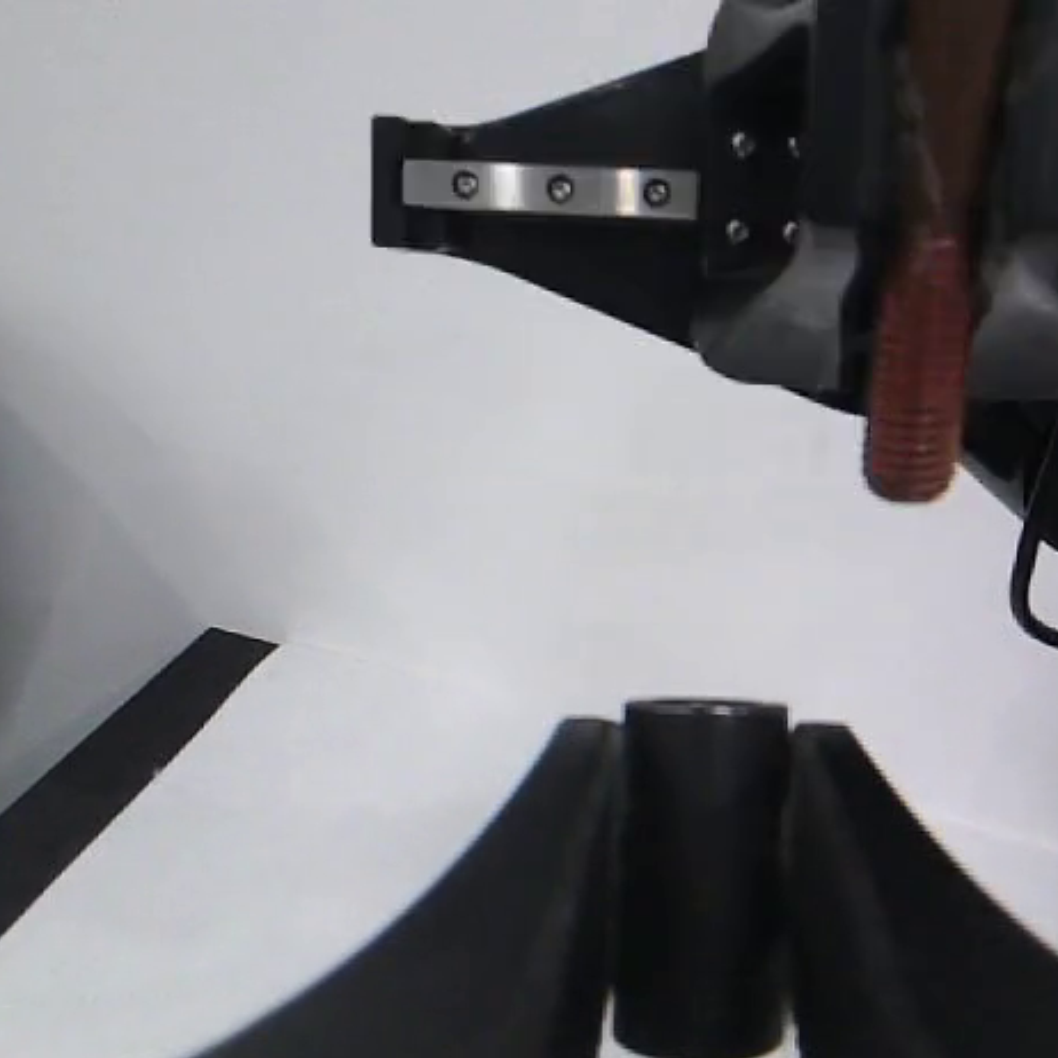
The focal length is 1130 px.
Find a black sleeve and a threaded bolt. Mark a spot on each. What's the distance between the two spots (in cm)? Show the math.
Black sleeve: at (701, 917), depth: about 10.3 cm
Threaded bolt: at (912, 413), depth: about 9.8 cm
Offset across the image: about 4.9 cm
Depth offset = 10.3 - 9.8 = 0.5 cm
Total distance = sqrt(offset across the image^2 + depth offset^2) = sqrt(4.9^2 + 0.5^2) = 4.9 cm
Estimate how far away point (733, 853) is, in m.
0.104
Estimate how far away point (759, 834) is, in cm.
10.5
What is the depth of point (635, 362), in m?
0.667
